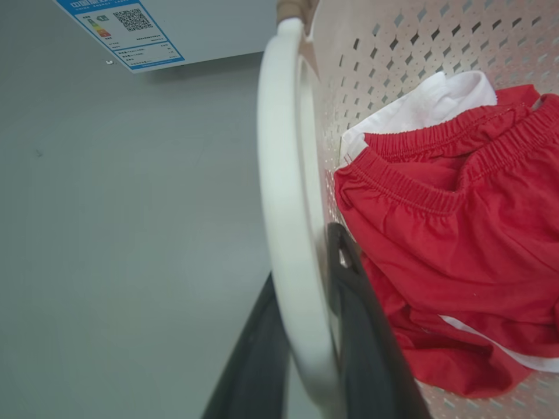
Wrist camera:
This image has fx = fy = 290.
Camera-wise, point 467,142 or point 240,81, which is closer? point 467,142
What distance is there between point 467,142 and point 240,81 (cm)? approx. 20.2 centimetres
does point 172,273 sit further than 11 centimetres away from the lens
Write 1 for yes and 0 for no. 1
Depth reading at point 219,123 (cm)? approx. 26.9 centimetres
